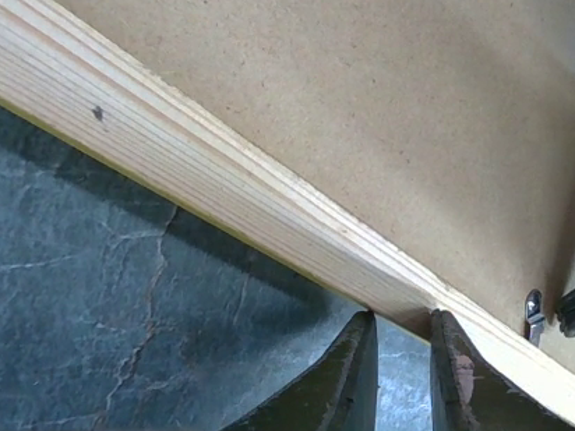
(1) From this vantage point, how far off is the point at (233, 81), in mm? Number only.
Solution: 118
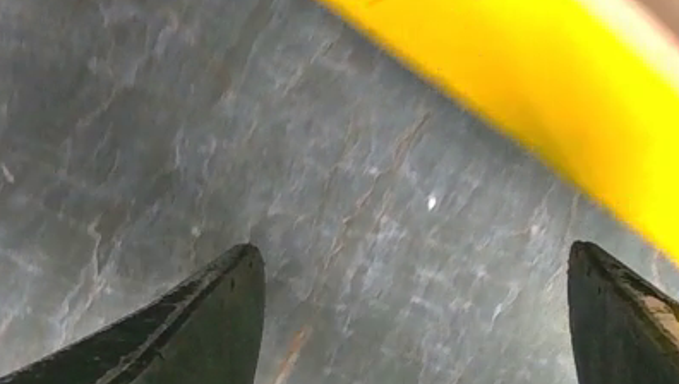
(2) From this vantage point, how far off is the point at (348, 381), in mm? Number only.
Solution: 338
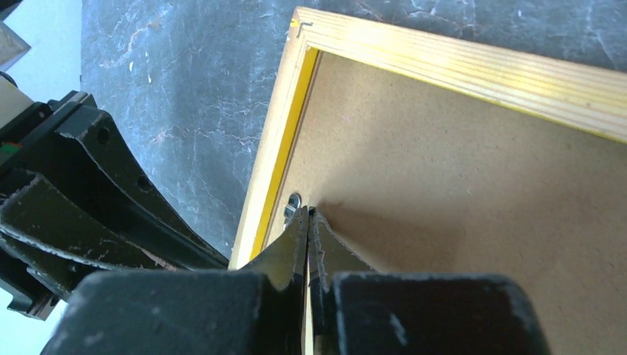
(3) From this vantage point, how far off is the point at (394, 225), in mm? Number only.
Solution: 127
